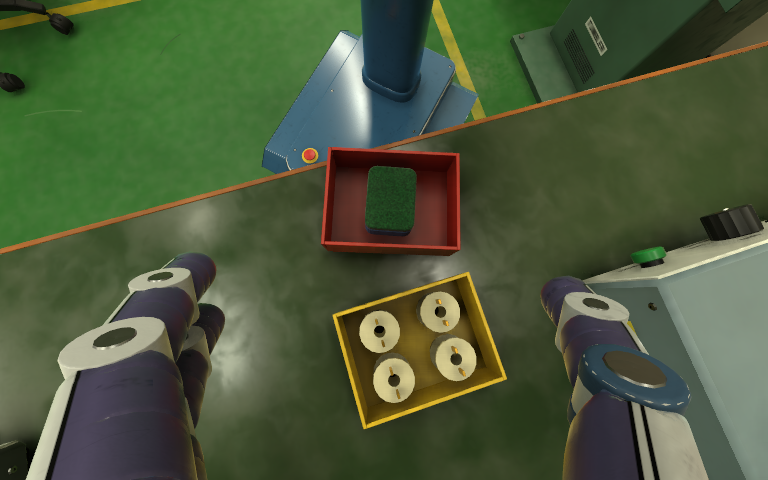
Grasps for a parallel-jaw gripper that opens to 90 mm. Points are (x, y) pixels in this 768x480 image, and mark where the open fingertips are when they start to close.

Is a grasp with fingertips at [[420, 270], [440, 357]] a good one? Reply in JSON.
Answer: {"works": false, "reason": "blocked"}

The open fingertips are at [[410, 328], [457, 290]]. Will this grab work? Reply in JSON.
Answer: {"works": true}

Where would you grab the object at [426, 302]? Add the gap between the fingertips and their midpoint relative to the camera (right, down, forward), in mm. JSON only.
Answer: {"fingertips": [[405, 315], [466, 310]], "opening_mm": 56, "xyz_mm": [48, 66, 274]}

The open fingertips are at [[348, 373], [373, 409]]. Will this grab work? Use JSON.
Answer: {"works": false, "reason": "too_narrow"}

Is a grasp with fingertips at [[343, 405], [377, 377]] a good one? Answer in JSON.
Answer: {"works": true}

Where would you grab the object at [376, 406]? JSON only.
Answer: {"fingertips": [[325, 340], [367, 338]]}

